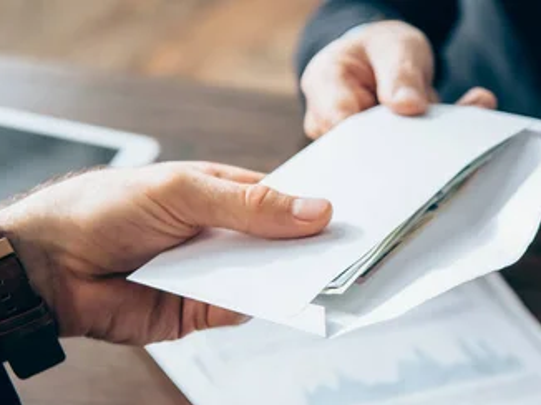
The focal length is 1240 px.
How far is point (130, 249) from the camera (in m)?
0.595
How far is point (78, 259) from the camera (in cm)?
60.1
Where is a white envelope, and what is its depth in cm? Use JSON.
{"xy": [379, 204], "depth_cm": 57.8}
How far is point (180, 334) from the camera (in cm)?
62.4
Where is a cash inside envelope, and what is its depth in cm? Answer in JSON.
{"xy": [407, 228], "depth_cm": 57.5}
